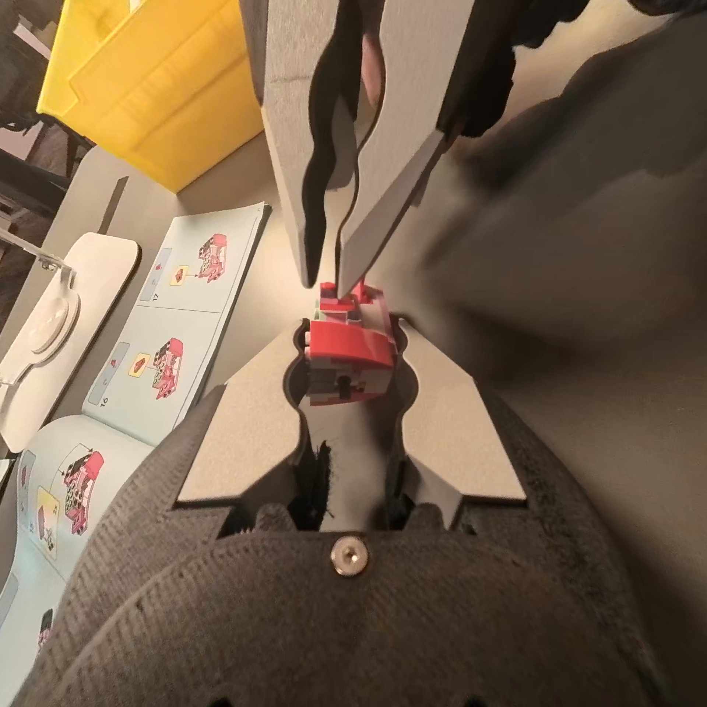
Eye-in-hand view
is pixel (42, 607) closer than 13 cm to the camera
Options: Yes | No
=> No
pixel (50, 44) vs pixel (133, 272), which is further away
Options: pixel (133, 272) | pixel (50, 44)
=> pixel (50, 44)
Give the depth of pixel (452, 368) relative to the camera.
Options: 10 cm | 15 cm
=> 10 cm
